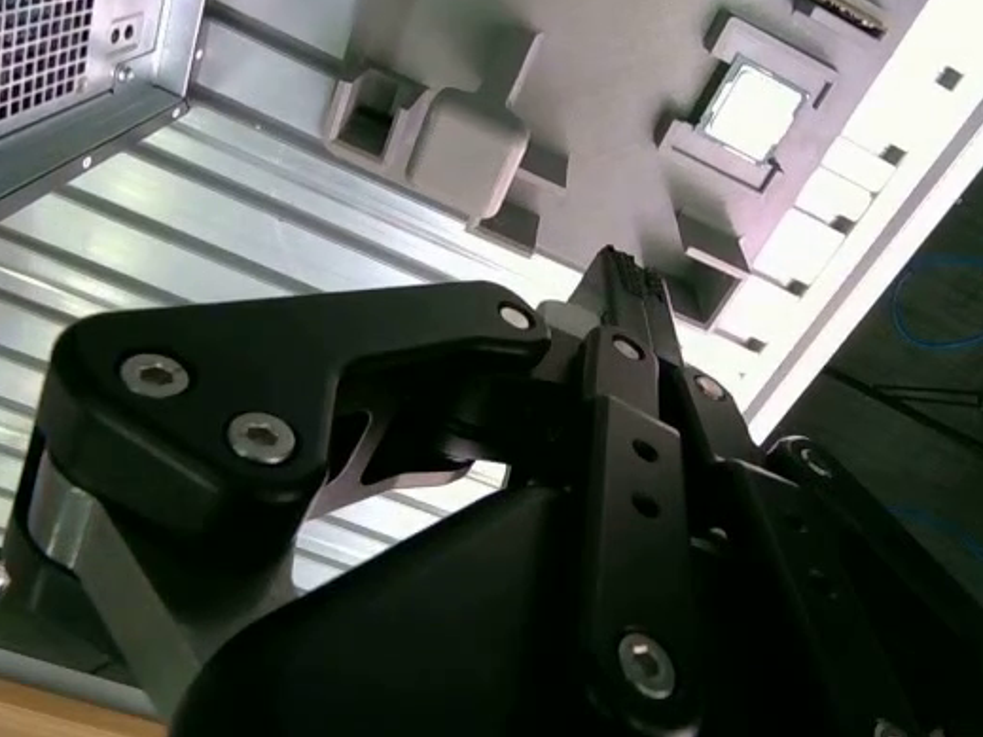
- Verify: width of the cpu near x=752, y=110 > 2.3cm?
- yes
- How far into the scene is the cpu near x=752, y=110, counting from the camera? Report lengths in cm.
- 33cm
